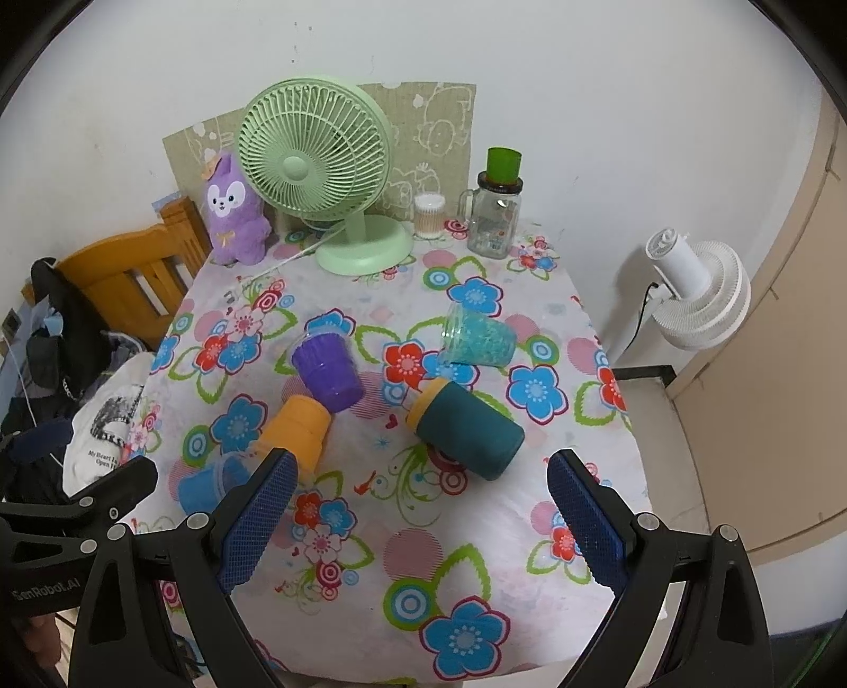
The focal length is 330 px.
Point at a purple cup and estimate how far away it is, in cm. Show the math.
Pixel: (322, 359)
Endpoints: (312, 332), (340, 411)
Apparent size = √((340 − 312)² + (411 − 332)²) = 84 px
Physical size ≈ 9.3 cm
Distance from the camera = focal length × physical size / apparent size = 330 × 9.3 / 84 = 36.5 cm
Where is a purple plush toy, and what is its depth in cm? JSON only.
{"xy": [236, 225], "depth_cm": 47.9}
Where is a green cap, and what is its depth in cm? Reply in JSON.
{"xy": [504, 161], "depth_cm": 40.1}
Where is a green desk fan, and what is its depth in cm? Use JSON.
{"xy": [313, 137], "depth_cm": 28.2}
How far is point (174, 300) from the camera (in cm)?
67.2
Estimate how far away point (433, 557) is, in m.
0.278
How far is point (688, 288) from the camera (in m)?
0.516
